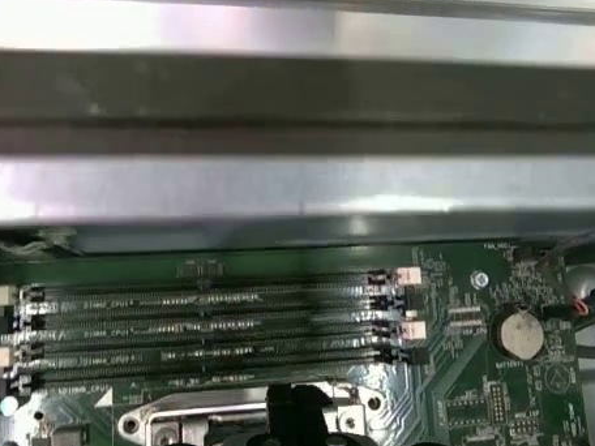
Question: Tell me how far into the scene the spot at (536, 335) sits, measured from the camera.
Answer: Along the camera's viewing axis, the spot at (536, 335) is 22.5 centimetres out.

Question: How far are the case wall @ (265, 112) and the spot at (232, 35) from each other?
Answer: The vector from the case wall @ (265, 112) to the spot at (232, 35) has a length of 20.2 centimetres.

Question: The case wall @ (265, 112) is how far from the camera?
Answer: The range from the camera to the case wall @ (265, 112) is 5.8 centimetres.

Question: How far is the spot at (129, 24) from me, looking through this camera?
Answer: From where the picture was taken, the spot at (129, 24) is about 23.1 centimetres away.

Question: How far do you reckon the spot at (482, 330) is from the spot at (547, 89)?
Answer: The spot at (547, 89) lies at a distance from the spot at (482, 330) of about 17.6 centimetres.

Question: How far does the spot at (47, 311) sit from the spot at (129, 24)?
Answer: Straight-line distance, the spot at (129, 24) to the spot at (47, 311): 13.3 centimetres.

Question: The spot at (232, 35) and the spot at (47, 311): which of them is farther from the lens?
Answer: Between the spot at (232, 35) and the spot at (47, 311), the more distant from the lens is the spot at (232, 35).

